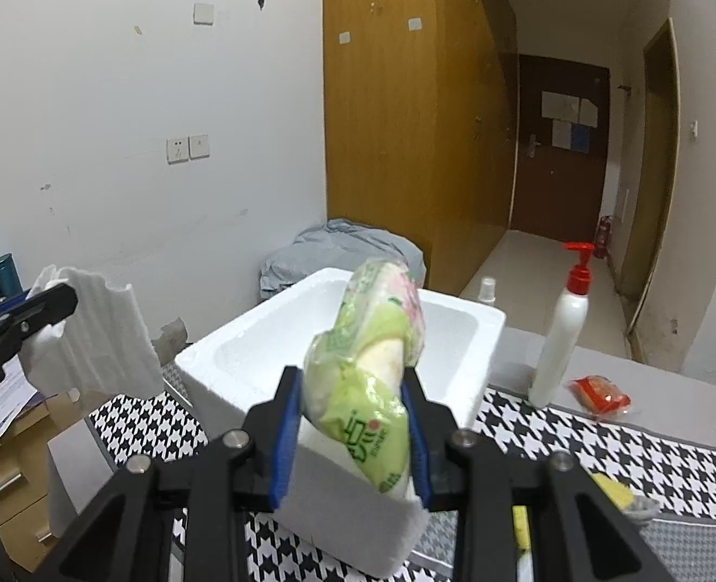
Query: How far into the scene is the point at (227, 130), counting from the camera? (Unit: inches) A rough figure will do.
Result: The camera is 43 inches from the point at (227, 130).
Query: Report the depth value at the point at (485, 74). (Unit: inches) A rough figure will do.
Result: Roughly 67 inches.
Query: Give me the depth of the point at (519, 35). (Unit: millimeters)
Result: The depth is 2510 millimeters.
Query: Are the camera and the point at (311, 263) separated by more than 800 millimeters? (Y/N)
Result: Y
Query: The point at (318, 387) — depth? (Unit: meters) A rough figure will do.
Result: Approximately 0.10 meters.
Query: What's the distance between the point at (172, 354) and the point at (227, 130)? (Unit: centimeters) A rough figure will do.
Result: Roughly 88 centimeters.
